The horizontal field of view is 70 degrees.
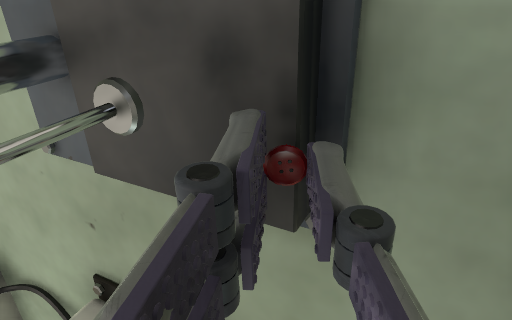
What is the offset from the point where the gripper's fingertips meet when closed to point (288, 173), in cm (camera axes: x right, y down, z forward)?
(0.2, -0.3, 1.5)

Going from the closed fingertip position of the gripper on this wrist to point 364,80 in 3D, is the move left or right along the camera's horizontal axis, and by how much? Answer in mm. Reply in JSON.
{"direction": "right", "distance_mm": 38}

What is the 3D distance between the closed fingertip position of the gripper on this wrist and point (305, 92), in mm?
45

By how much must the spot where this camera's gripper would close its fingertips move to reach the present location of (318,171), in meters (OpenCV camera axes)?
(0.010, -0.005, -0.011)

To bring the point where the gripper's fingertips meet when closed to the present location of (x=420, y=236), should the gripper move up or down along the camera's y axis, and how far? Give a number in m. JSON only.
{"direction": "down", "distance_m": 0.030}

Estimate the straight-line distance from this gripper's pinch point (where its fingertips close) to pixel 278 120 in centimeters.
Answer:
3.8

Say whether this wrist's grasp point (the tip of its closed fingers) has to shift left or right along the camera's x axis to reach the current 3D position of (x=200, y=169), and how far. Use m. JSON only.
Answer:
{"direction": "left", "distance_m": 0.025}

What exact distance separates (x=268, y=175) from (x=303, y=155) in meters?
0.016

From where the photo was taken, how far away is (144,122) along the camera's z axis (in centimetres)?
20.0

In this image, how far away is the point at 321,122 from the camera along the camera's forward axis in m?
0.177

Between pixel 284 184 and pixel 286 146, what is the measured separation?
0.054 feet

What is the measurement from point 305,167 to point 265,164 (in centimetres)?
1.6

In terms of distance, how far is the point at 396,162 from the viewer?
0.174 m

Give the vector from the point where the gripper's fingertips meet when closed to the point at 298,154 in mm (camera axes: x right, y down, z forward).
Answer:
(6, -11, 10)

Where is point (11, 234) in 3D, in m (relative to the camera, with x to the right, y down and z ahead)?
(-0.289, 0.088, 0.432)

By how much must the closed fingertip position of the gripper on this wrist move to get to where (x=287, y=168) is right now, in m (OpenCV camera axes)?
(0.002, -0.005, 0.014)

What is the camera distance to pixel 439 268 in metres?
0.187

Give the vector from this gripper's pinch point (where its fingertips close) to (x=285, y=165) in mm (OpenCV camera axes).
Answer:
(1, -6, 14)

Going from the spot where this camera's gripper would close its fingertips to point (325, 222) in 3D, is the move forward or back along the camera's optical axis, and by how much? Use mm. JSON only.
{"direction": "back", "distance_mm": 30}

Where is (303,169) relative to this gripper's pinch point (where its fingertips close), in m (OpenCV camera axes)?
(0.008, -0.005, 0.013)
